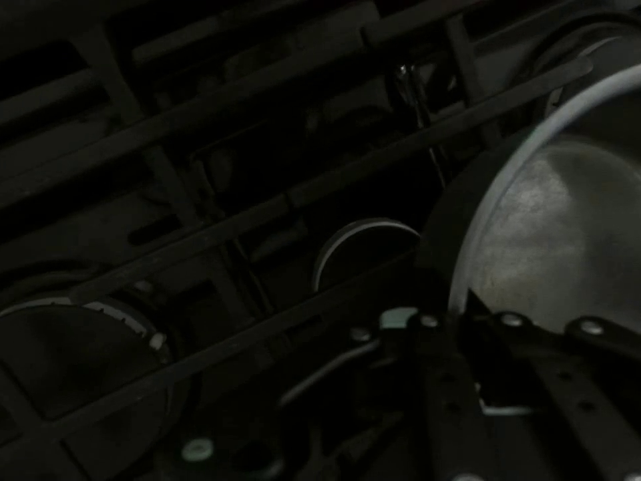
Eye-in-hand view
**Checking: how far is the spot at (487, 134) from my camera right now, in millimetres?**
Roughly 232mm

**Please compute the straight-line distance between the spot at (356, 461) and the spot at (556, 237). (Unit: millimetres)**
Roughly 160mm

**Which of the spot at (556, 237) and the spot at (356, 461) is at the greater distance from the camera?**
The spot at (556, 237)

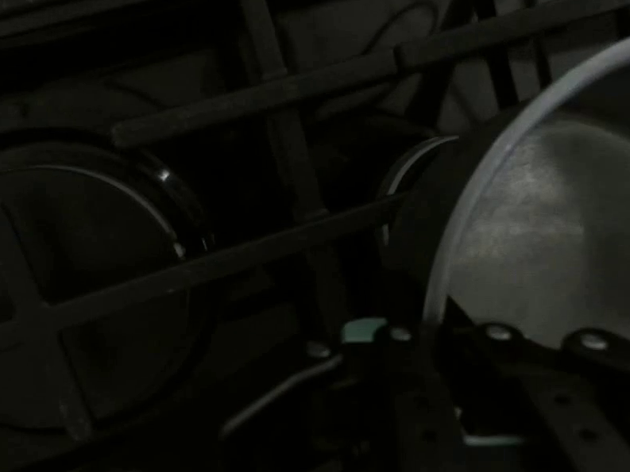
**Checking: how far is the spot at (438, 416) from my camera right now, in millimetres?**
Roughly 93mm

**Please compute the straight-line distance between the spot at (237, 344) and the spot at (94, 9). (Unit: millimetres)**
Roughly 151mm

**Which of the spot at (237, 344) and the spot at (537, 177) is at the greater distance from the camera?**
The spot at (237, 344)

